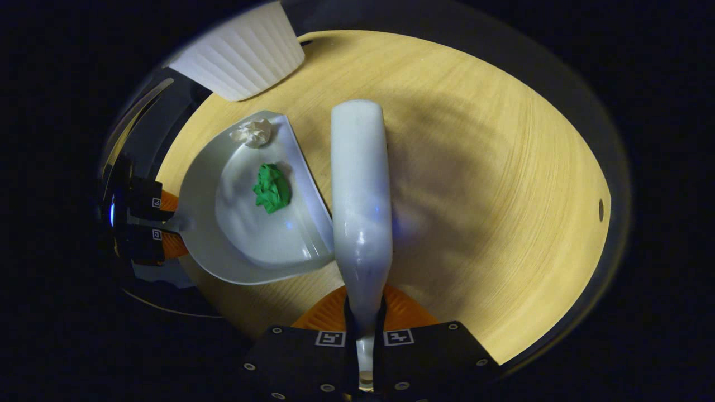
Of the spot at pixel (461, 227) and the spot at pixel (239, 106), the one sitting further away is the spot at pixel (239, 106).
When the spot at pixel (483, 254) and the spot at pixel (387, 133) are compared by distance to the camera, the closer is the spot at pixel (483, 254).
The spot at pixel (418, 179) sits 159 mm from the camera.
